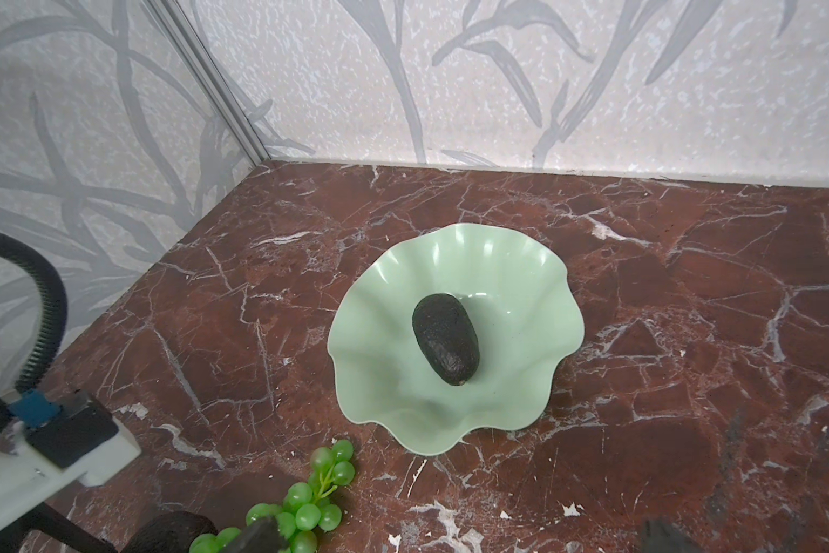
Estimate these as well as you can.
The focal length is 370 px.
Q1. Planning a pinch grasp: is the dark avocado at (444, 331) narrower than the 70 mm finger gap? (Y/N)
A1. Y.

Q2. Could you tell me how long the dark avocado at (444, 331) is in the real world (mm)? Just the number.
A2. 84

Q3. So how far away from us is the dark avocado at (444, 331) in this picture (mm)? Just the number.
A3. 327

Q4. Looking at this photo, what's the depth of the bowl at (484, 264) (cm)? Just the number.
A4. 39

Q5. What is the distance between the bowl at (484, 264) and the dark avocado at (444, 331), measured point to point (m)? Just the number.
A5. 0.10

